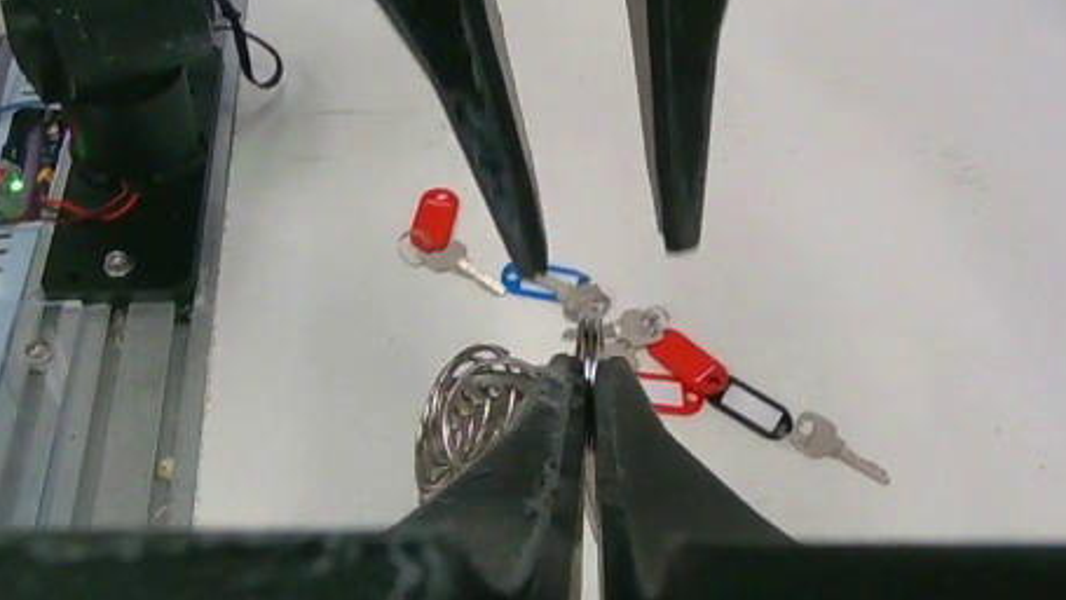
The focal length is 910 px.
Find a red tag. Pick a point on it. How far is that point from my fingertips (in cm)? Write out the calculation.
Where the fingertips would meet: pixel (592, 377), depth: about 14.9 cm
Red tag: pixel (682, 357), depth: about 47.3 cm
Ahead = object depth - fingertip depth = 47.3 - 14.9 = 32.4 cm
Right of the fingertips: about 4.4 cm
Down from the fingertips: about 2.8 cm
Distance = sqrt(ahead^2 + right^2 + down^2) = sqrt(32.4^2 + 4.4^2 + 2.8^2) = 32.8 cm
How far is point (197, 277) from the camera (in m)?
0.464
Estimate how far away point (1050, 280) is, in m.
0.564
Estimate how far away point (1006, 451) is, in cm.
47.4
